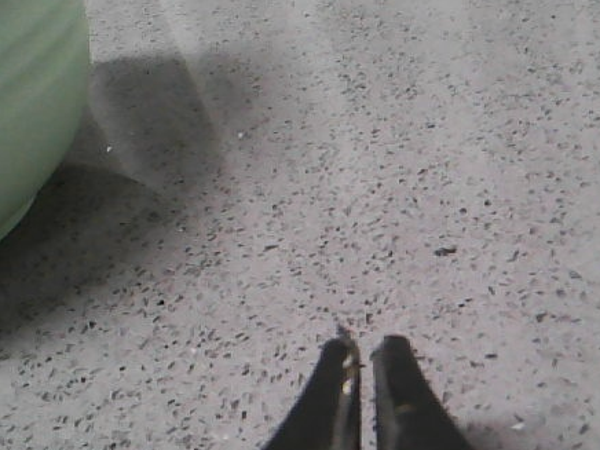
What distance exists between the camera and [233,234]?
221 millimetres

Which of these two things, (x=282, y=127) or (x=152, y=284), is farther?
(x=282, y=127)

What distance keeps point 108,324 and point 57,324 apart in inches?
0.70

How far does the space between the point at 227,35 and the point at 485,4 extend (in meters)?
0.13

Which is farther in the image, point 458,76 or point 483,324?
point 458,76

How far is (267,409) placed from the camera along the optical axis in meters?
0.17

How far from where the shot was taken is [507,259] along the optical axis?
17.9cm

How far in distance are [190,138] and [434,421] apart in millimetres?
213

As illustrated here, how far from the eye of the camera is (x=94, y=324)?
20.7 cm

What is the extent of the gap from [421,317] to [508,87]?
112 mm

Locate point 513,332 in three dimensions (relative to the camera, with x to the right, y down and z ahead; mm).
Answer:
(52, 26, 160)

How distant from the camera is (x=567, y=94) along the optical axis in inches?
8.98

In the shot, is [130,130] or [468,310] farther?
[130,130]

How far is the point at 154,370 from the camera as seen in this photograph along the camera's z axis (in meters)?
0.18

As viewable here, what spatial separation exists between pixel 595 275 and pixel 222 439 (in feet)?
0.33

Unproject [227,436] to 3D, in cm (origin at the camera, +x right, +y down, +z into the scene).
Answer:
(-1.7, 5.0, 16.3)

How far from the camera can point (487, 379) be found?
0.15 m

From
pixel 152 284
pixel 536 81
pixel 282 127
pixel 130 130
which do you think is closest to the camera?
pixel 152 284

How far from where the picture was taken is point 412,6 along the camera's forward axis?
0.32 meters

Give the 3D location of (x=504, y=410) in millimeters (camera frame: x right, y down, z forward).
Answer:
(45, 41, 146)

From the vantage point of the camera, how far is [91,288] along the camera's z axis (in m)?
0.22

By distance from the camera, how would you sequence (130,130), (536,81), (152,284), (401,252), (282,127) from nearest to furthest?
(401,252)
(152,284)
(536,81)
(282,127)
(130,130)

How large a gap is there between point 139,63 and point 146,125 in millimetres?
72
